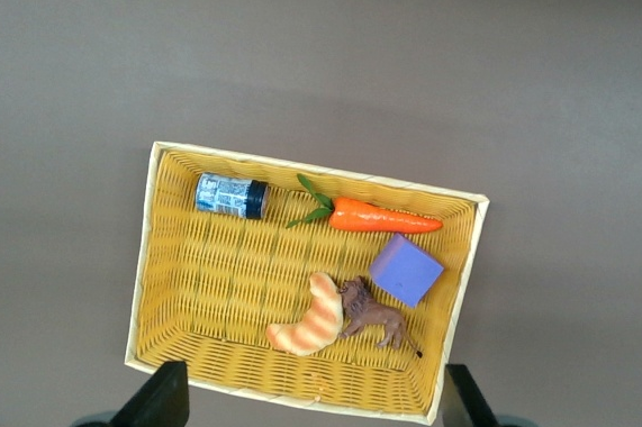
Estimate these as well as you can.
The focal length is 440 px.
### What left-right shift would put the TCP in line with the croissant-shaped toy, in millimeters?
Left: 41 mm

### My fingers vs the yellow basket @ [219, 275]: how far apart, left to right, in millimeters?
Left: 156 mm

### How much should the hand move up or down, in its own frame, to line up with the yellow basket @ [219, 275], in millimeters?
Down: 68 mm

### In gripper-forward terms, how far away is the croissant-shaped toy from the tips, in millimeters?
370 mm

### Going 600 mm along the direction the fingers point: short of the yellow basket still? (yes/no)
No

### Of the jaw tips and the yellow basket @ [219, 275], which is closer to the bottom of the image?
The jaw tips

